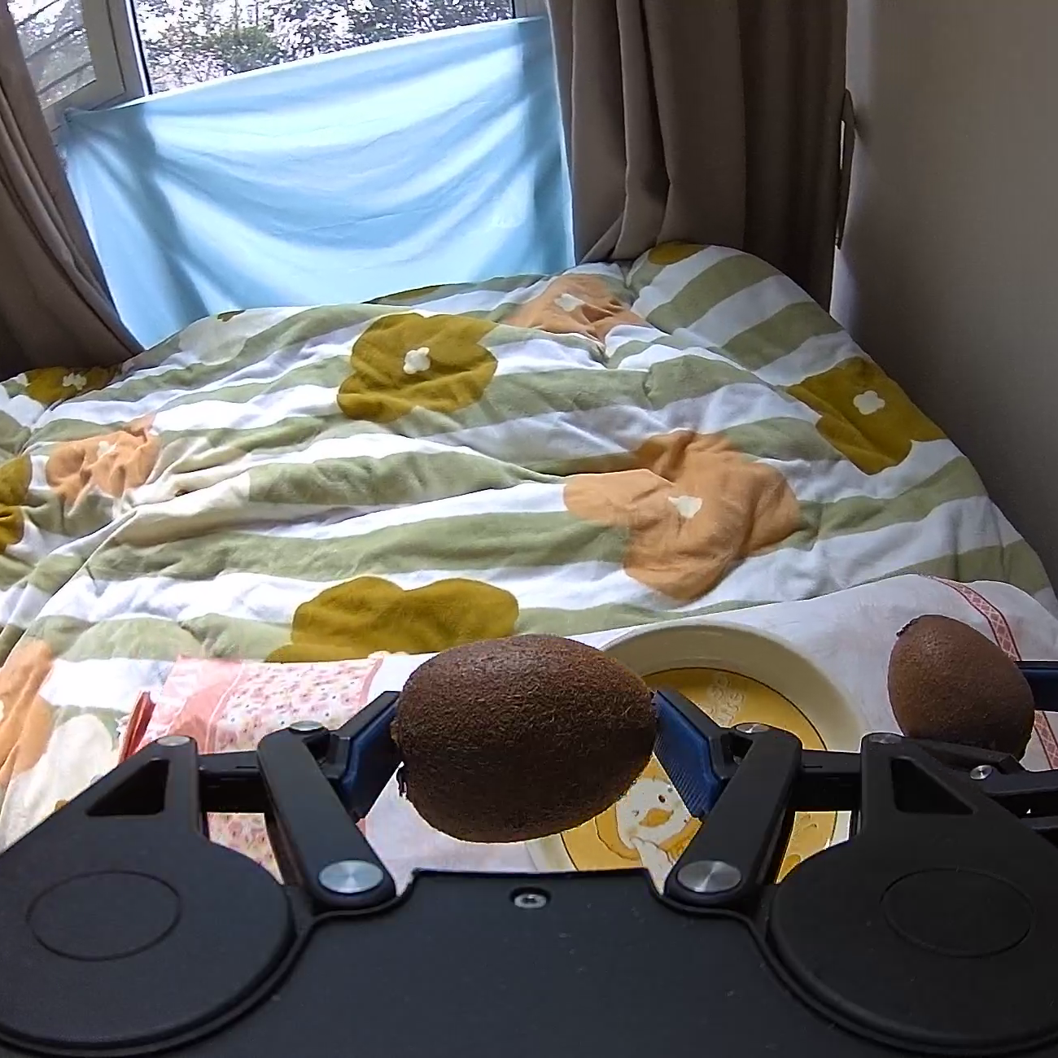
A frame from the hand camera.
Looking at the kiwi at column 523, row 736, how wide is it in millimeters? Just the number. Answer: 56
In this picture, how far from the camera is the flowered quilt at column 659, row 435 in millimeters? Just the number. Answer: 786
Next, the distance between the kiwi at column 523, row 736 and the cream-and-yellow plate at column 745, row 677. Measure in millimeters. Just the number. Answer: 276
